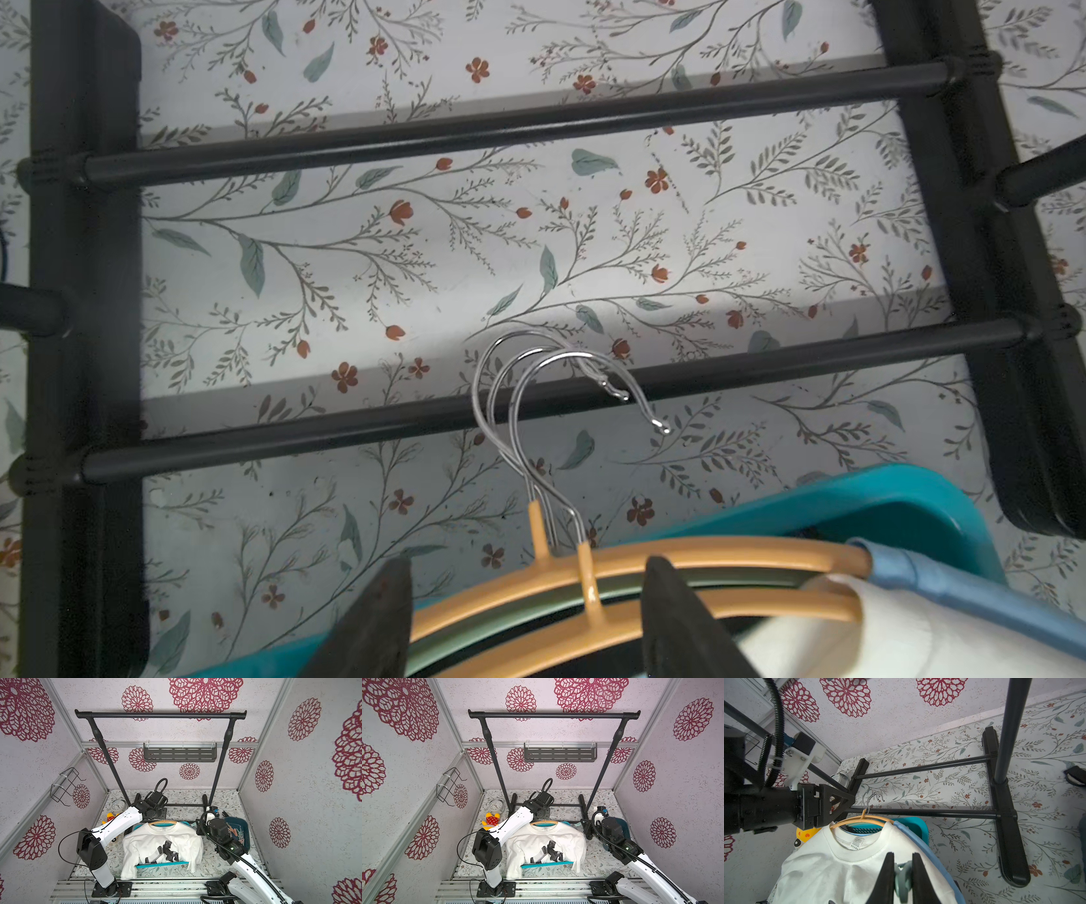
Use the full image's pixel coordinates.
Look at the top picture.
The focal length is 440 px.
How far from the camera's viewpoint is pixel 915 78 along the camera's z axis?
28.1 cm

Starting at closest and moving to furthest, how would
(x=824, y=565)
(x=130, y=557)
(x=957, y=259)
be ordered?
(x=824, y=565) → (x=130, y=557) → (x=957, y=259)

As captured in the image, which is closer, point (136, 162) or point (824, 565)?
point (824, 565)

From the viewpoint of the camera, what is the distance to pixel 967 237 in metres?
0.28

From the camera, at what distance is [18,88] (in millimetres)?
285

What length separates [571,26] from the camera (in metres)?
0.30

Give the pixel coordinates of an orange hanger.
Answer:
(752, 605)

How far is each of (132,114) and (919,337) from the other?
0.50 meters

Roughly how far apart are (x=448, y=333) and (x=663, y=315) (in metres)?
0.14

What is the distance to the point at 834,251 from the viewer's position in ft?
0.95

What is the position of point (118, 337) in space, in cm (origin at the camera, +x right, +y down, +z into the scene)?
(-25.3, -0.2, 25.6)

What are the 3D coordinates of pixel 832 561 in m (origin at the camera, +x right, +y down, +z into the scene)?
(0.096, 0.070, 0.148)

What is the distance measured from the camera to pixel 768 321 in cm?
28.3

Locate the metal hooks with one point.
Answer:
(551, 380)

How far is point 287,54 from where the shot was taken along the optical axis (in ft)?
0.97

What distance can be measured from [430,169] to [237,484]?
218 mm

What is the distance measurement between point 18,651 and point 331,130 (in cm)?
32.0

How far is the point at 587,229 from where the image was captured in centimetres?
28.6

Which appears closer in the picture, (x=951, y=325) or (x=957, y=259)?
(x=951, y=325)
